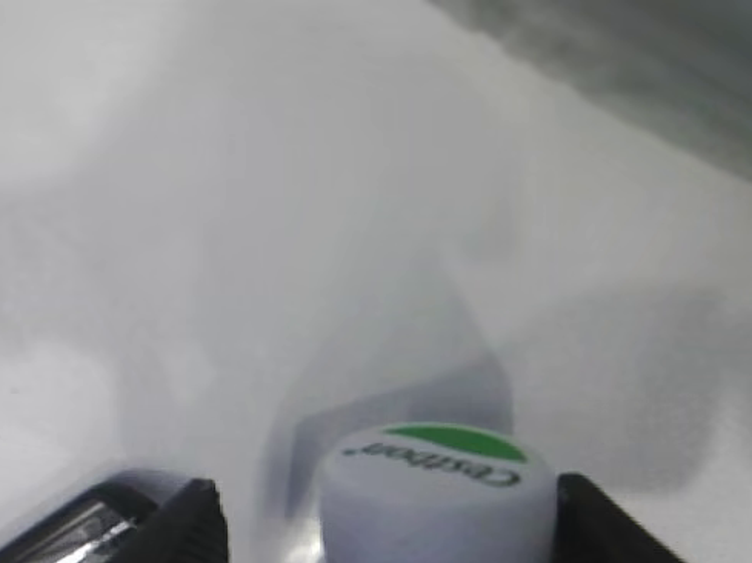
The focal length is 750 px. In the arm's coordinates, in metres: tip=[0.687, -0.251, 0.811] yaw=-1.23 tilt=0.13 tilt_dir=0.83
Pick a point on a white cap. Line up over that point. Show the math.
White cap: at (439, 511)
Where the gripper would land: (380, 498)
Error right in the image ≈ 0.008 m
Error up in the image ≈ 0.012 m
Image right, in the arm's axes = (cos(yaw), sin(yaw)) = (cos(-1.23), sin(-1.23)) = (0.334, -0.942)
Image up, in the arm's axes = (-sin(yaw), cos(yaw)) = (0.942, 0.334)
Move = error right × image right + error up × image up = 0.008 × (0.334, -0.942) + 0.012 × (0.942, 0.334) = (0.014, -0.004) m
New position = tip + move = (0.687, -0.251) + (0.014, -0.004) = (0.701, -0.255) m
Length of the move = √(0.014² + (-0.004)²) = 0.015 m
Lined up before moving (within 0.02 m)? 0.015 < 0.02, so yes
